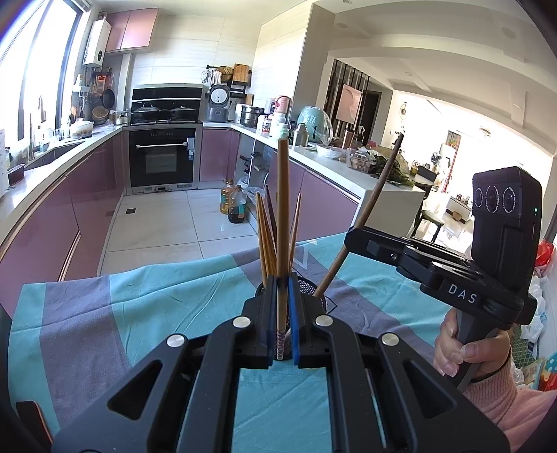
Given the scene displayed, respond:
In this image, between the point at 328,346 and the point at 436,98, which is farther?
the point at 436,98

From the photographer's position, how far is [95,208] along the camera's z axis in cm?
102.9

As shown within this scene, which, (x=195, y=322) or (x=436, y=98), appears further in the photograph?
(x=436, y=98)

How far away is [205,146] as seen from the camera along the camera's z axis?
2047 millimetres

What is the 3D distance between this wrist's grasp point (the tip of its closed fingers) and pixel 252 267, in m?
0.241

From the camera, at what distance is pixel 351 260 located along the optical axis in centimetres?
46.9

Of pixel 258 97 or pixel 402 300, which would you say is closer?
pixel 402 300

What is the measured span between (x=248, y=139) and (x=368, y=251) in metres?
1.874

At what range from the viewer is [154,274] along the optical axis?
30.5 cm

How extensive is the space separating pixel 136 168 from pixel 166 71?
121.0cm

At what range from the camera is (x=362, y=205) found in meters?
0.742

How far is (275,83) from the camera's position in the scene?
176.7 cm

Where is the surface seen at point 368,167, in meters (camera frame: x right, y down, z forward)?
(0.435, -0.276, 0.960)

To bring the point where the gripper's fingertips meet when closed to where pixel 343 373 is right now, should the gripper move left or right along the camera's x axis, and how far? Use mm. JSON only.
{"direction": "right", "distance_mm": 19}

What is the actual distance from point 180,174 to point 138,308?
2140mm

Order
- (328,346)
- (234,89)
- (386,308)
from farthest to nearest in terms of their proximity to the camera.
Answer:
(234,89)
(386,308)
(328,346)

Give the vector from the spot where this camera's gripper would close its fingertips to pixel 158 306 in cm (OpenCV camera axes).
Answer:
(-17.2, 8.3, 12.6)

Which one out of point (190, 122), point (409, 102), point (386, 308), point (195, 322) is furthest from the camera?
point (409, 102)

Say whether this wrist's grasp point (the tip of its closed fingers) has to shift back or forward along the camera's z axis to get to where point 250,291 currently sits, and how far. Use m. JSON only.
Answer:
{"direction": "forward", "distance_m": 0.186}

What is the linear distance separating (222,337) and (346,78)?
3.803 meters

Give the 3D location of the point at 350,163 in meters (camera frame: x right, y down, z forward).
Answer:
(0.348, -0.298, 0.979)

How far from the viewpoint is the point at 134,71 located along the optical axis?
156.0 centimetres

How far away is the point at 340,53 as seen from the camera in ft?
7.181

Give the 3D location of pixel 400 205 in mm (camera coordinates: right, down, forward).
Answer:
(576, -88, 899)

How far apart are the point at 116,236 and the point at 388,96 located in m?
4.698

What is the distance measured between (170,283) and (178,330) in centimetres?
9.0

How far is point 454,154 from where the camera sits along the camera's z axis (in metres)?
3.328
